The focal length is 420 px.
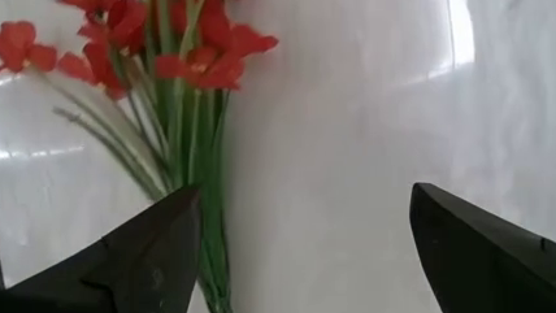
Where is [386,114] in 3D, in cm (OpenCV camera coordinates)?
(5.1, -2.0, 19.8)

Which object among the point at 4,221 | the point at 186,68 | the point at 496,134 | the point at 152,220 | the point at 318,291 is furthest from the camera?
the point at 4,221

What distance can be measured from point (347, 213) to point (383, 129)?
4.4 centimetres

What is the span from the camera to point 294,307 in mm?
215

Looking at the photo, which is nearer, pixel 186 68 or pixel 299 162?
pixel 186 68

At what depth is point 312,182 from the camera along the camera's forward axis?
8.12 inches

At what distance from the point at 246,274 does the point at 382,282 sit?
0.221 ft

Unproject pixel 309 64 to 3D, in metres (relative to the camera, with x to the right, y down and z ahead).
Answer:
(0.015, -0.044, 0.200)

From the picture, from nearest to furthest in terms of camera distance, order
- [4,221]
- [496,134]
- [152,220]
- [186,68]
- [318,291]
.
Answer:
1. [152,220]
2. [186,68]
3. [496,134]
4. [318,291]
5. [4,221]

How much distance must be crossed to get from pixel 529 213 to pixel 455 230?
5.29 inches

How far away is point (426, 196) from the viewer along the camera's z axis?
98 mm

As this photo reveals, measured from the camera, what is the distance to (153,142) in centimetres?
19.6

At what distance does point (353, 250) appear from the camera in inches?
8.16

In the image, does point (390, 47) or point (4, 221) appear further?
point (4, 221)

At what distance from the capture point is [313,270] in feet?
0.693

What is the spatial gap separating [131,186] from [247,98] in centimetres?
7.7

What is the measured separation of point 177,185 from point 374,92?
101 millimetres

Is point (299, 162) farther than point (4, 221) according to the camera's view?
No

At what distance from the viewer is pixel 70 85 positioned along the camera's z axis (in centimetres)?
21.6

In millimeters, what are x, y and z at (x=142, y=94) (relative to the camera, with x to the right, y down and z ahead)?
(-63, -29, 193)

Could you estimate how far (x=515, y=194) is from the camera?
19.4 cm

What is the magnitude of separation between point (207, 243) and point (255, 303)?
44mm

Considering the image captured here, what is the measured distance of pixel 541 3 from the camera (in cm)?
18.3
